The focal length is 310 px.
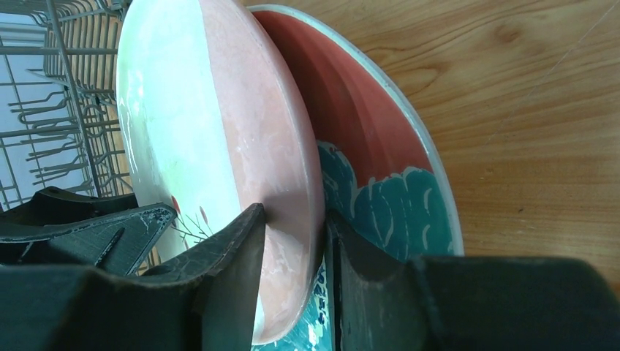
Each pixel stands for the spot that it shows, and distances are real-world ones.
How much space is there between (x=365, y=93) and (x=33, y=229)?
22.5 centimetres

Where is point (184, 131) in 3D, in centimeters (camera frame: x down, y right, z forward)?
(-2.6, -7.7, 19.6)

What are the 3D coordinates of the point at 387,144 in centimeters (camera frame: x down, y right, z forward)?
(-1.0, 2.9, 11.3)

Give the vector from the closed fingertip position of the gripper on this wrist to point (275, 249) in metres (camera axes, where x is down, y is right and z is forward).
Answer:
(0.019, -0.010, 0.005)

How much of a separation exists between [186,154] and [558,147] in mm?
197

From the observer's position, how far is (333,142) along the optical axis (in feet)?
0.43

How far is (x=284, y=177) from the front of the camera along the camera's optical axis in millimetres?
138

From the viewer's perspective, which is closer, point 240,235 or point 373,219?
point 240,235

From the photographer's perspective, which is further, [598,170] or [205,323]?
[598,170]

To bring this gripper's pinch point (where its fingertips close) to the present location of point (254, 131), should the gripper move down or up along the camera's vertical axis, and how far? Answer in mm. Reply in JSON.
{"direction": "up", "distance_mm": 38}

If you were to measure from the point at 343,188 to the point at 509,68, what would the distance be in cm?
8.9

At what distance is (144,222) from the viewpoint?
0.22m

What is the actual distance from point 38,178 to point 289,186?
2.627 feet

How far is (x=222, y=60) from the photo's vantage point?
0.497 feet

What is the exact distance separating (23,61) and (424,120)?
2.783 feet

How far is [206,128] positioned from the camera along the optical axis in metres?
0.18

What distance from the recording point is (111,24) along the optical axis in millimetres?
422

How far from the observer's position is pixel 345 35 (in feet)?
0.61

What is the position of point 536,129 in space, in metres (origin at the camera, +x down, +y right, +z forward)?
(-0.019, 0.098, 0.133)

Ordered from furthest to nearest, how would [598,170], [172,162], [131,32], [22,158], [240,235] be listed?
[22,158] → [172,162] → [131,32] → [598,170] → [240,235]

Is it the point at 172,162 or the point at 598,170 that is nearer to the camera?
the point at 598,170

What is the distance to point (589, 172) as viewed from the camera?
12.4 cm

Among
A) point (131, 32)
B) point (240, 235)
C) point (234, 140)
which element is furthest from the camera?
point (131, 32)

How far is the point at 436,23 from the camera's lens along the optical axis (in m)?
0.15

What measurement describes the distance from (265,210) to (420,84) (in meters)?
0.10

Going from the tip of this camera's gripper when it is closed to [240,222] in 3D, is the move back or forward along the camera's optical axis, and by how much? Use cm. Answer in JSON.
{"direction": "back", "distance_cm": 3.2}

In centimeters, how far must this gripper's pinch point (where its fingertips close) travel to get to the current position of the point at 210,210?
7.5
